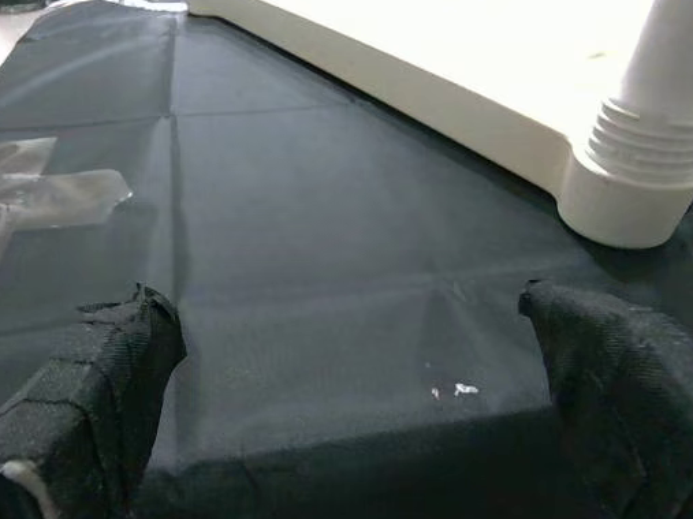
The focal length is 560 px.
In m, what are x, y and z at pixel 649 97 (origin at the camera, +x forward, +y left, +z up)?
(0.223, -0.118, 0.063)

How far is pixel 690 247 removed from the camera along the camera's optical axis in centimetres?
25.6

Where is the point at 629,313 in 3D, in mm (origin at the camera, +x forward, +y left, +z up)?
(82, -40, -8)

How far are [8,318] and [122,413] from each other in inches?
6.77

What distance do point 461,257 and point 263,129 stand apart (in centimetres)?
17.0

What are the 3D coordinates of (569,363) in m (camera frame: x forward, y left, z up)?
(0.090, -0.035, -0.017)

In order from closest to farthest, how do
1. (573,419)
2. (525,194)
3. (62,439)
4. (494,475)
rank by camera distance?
1. (62,439)
2. (573,419)
3. (494,475)
4. (525,194)

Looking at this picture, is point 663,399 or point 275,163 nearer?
point 663,399

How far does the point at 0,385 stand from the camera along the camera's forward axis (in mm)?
185

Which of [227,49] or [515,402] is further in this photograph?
[227,49]

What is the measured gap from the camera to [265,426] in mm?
178

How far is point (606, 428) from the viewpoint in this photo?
8.0cm

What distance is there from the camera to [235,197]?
289mm

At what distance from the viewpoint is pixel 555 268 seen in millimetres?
244

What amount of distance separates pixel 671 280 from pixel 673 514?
196mm

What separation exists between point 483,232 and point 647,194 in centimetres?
6.9

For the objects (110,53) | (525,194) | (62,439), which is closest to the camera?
(62,439)

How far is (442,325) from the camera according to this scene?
0.217 metres

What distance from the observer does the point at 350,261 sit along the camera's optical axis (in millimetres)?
248

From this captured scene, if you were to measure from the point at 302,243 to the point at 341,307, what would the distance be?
4.7 centimetres

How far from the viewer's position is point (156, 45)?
0.493 metres

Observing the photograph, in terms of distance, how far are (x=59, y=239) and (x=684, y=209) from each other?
0.279 m

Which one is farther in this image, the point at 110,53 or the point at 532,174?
the point at 110,53
